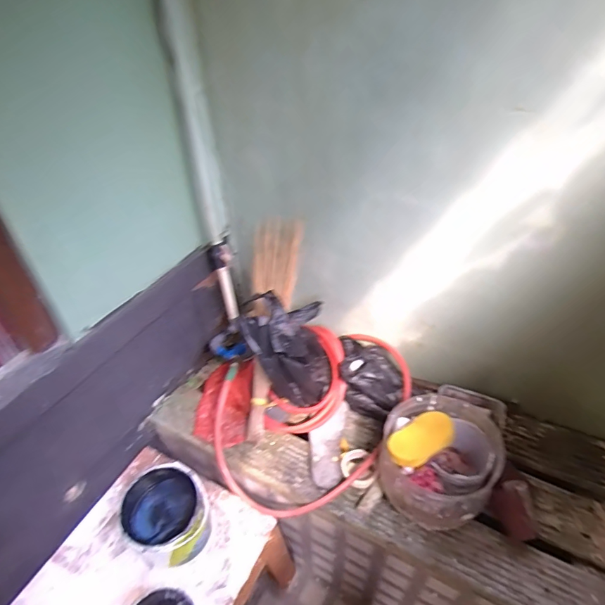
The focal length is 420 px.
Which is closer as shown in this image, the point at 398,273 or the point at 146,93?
the point at 146,93

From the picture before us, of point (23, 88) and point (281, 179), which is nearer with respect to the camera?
point (23, 88)

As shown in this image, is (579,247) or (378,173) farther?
(378,173)

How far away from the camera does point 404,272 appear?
108.0 cm

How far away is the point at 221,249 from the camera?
43.96 inches

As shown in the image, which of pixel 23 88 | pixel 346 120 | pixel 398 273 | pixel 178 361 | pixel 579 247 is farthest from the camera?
pixel 178 361

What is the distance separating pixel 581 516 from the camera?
964 mm

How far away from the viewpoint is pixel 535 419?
1122 millimetres

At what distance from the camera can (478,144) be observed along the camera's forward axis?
0.839 m

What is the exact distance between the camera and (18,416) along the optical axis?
0.828m

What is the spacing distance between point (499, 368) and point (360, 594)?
0.812m

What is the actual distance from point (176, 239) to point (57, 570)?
2.830 ft

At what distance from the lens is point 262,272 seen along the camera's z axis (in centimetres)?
119.7

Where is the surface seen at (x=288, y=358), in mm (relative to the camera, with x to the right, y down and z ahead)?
(-35, 143, 1063)

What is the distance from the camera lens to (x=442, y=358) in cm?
116.1

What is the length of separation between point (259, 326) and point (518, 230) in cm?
61.7

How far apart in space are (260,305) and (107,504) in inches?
26.39

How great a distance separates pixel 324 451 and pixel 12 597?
0.784m

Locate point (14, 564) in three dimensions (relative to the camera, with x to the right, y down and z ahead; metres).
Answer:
(-0.666, 0.606, 0.960)

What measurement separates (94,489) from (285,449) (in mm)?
514

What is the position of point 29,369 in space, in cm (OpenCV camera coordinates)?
(-56.2, 13.9, 85.7)

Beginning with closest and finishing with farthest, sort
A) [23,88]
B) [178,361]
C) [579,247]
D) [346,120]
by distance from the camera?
[23,88], [579,247], [346,120], [178,361]

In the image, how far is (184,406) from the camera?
1.229 meters
